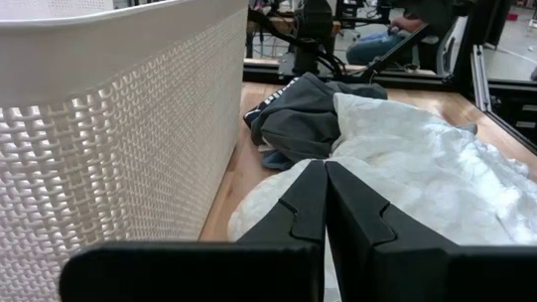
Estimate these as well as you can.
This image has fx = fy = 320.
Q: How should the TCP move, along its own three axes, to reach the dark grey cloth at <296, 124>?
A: Shift 0.4 in left, 3.2 in down and 11.3 in forward.
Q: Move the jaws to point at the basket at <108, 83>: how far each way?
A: Jog 3.3 in left and 1.1 in up.
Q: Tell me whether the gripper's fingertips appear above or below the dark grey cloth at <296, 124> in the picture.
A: The gripper's fingertips appear below the dark grey cloth at <296, 124> in the picture.
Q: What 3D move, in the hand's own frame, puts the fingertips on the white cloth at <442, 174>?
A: Measured from the fingertips in the gripper's own frame, the white cloth at <442, 174> lies 4.9 in right, 3.4 in down and 6.5 in forward.
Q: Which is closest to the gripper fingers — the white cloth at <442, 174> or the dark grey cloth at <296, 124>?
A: The white cloth sits closer.
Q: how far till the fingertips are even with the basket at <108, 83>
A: 1.0 in forward.
